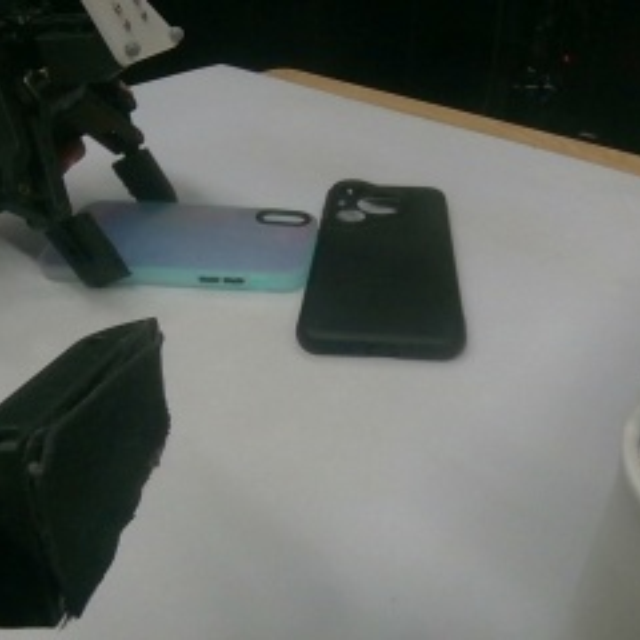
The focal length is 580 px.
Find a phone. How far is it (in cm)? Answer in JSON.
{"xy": [380, 310], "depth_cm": 27.2}
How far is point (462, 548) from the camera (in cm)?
18.6
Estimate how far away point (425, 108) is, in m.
0.604
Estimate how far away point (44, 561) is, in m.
0.063
